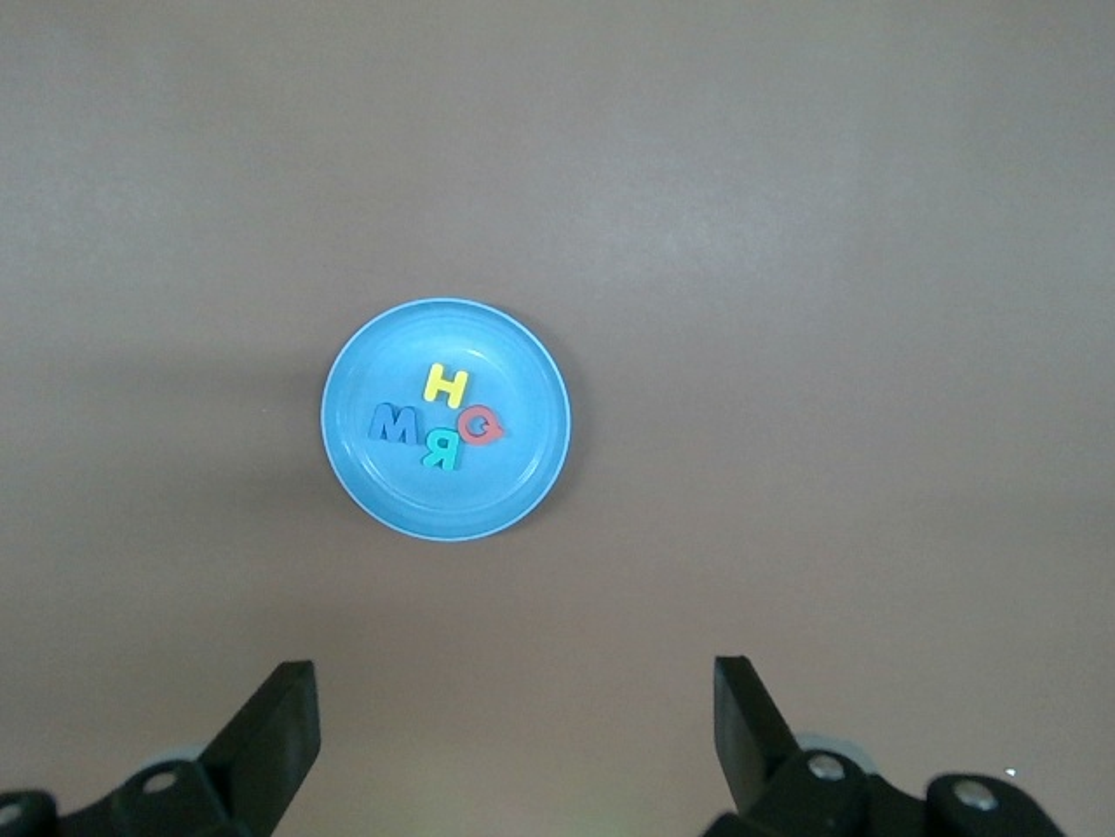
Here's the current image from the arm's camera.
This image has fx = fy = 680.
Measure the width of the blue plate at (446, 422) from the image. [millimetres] 196mm wide.
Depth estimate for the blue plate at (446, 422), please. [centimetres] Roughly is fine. Approximately 55cm.
